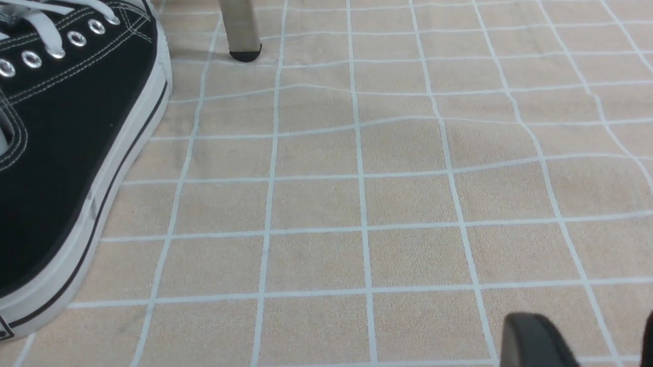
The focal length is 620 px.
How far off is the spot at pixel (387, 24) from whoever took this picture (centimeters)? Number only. 48.7
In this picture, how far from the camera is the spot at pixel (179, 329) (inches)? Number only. 11.1
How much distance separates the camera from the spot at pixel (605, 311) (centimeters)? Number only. 26.5
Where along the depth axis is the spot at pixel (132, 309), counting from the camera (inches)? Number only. 11.5
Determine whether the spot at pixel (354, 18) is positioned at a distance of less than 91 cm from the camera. yes
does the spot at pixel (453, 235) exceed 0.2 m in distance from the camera yes
